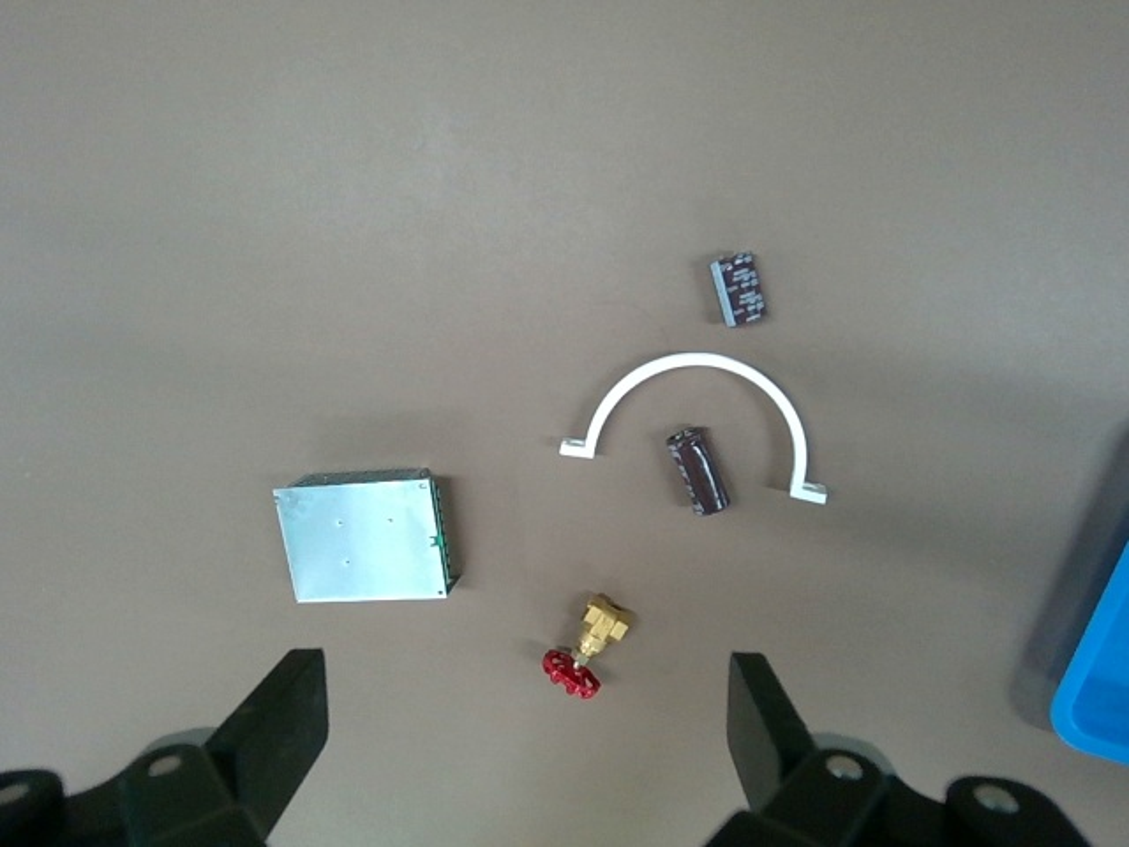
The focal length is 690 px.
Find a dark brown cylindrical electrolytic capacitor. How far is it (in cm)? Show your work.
Position in the image: (688, 445)
Endpoints: (683, 432), (713, 513)
Apparent size = sqrt((713 - 683)^2 + (513 - 432)^2) = 86 px
True size: about 6.5 cm
Distance = focal length * true size / apparent size = 690 * 6.5 / 86 = 52.2 cm
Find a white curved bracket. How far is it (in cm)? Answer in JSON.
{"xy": [583, 449], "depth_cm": 51.1}
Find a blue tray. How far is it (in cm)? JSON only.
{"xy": [1091, 701], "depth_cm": 52.5}
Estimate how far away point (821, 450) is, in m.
0.514
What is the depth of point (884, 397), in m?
0.499
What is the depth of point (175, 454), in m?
0.582
